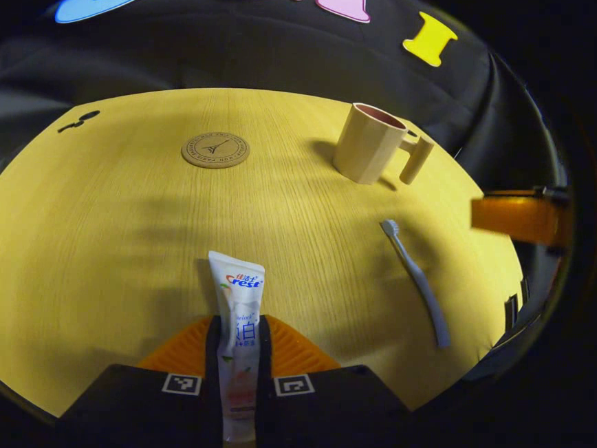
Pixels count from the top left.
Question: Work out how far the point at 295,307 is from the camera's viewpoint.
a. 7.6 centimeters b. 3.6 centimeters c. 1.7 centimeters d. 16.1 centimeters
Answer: d.

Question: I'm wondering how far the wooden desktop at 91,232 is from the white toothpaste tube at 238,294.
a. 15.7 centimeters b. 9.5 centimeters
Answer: a.

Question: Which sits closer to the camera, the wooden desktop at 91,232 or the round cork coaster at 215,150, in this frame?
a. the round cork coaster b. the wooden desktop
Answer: b.

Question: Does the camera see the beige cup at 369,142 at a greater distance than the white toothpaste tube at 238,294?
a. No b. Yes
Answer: b.

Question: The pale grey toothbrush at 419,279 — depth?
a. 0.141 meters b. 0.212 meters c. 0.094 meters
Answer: b.

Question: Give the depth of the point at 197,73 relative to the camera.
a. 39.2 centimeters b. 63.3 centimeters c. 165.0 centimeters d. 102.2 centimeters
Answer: a.

